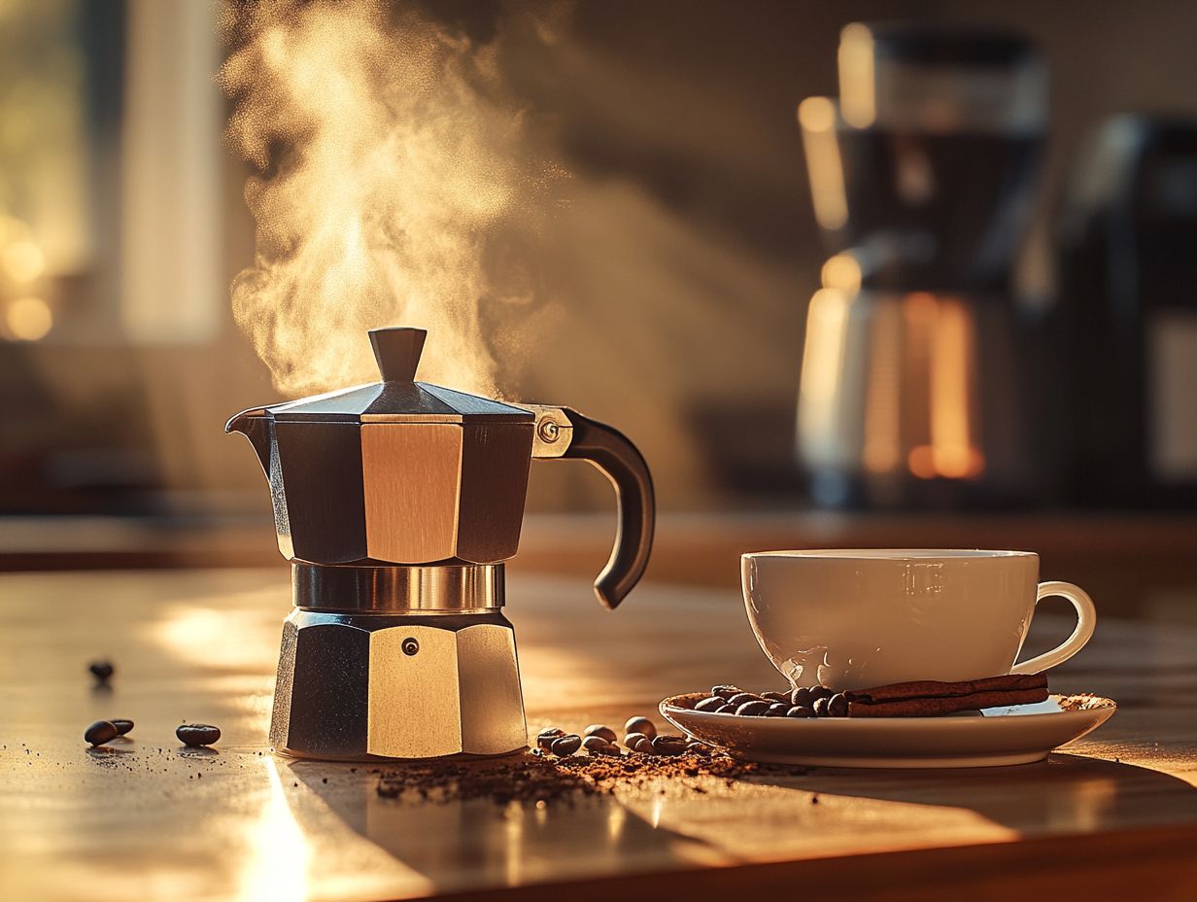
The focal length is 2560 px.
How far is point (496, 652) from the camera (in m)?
0.902
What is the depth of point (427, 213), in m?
0.999
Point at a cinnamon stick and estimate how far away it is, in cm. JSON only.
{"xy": [944, 697], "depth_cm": 84.9}
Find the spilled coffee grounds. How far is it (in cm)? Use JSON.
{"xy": [564, 777], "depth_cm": 80.7}
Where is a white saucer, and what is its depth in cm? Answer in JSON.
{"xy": [898, 736], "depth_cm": 81.3}
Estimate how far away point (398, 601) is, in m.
0.883
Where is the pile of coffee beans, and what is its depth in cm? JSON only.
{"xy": [609, 743], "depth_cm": 86.4}
